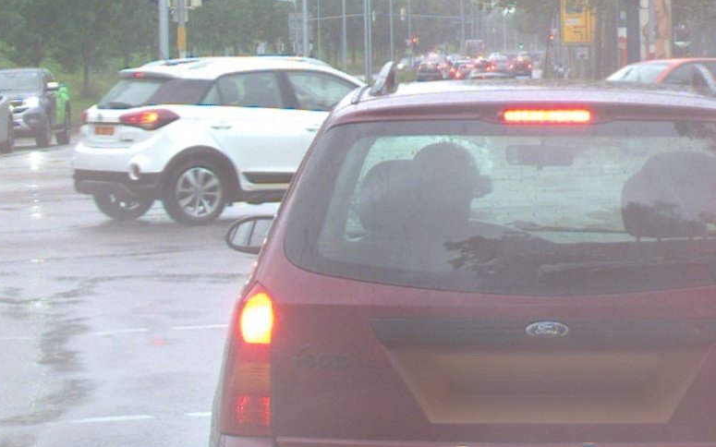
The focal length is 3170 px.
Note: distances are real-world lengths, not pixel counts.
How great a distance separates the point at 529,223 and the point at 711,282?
1.45ft

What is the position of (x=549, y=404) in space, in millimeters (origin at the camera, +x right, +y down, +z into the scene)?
(439, 413, 7286)

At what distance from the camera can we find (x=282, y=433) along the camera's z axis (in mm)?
7462

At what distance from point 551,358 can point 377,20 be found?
876mm

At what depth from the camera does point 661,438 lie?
286 inches

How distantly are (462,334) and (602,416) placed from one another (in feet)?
1.23

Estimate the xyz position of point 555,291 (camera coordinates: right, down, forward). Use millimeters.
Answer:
(457, 156, 7329)

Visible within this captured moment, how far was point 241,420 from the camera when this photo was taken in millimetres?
7409

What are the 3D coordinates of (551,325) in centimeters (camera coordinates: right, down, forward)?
(44, 23, 729)

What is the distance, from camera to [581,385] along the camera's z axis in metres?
7.33

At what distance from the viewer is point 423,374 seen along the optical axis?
7292 mm

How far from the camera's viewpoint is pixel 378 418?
24.1 feet

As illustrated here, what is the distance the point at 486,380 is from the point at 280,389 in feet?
1.60

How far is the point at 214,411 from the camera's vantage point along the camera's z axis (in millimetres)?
7376

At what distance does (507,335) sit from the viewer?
729cm

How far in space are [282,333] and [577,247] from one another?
0.97m

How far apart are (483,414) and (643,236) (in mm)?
549

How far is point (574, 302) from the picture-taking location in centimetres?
738
